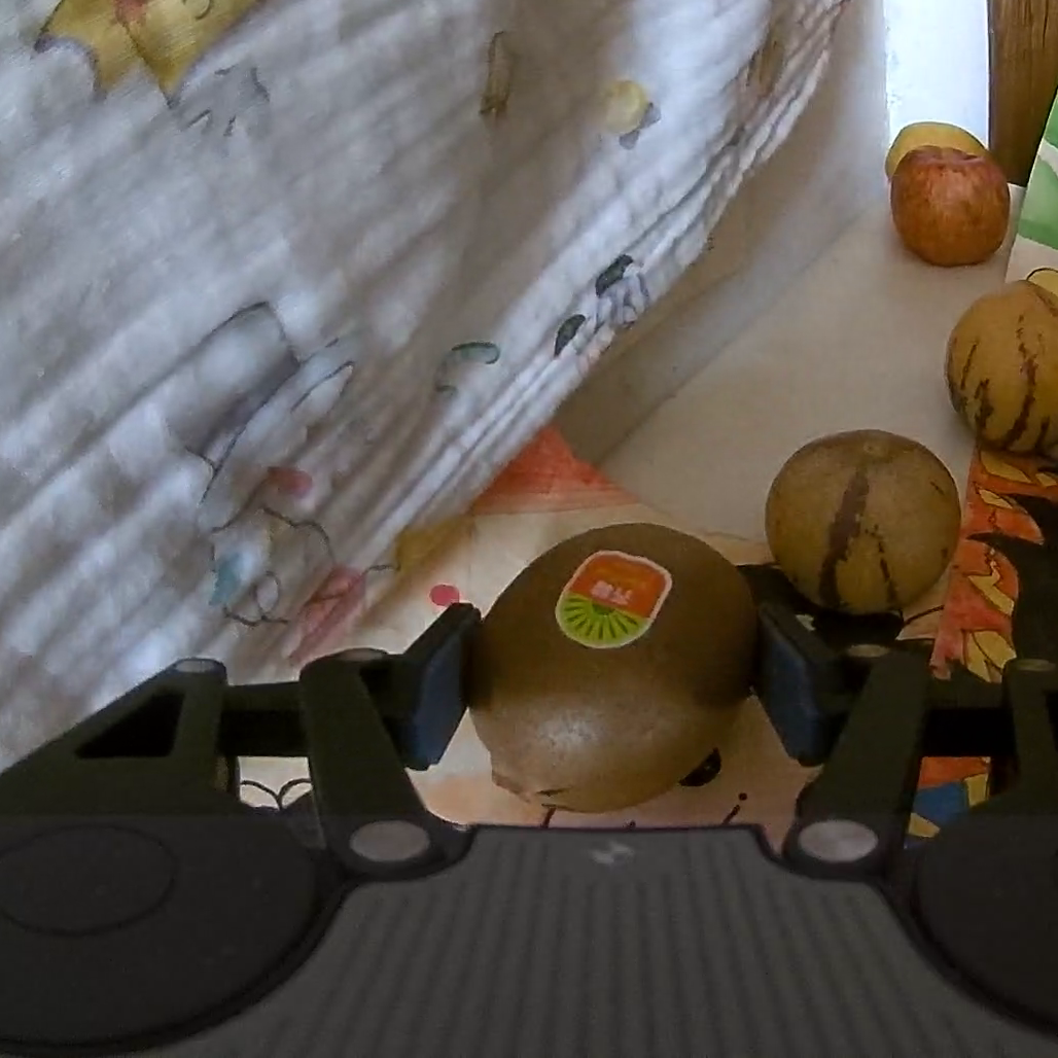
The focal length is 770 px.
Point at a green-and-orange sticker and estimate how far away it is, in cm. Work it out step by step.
Position in the image: (615, 595)
Edges: (569, 579), (652, 621)
Apparent size = sqrt((652 - 569)**2 + (621 - 579)**2) = 93 px
True size ~ 1.7 cm
Distance from the camera = focal length * true size / apparent size = 770 * 1.7 / 93 = 14.1 cm
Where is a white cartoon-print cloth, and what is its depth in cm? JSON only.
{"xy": [255, 103], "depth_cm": 9.5}
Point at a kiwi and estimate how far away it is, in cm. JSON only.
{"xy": [609, 665], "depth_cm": 12.4}
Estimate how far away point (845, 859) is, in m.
0.06
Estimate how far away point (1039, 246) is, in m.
0.35
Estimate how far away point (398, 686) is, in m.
0.10
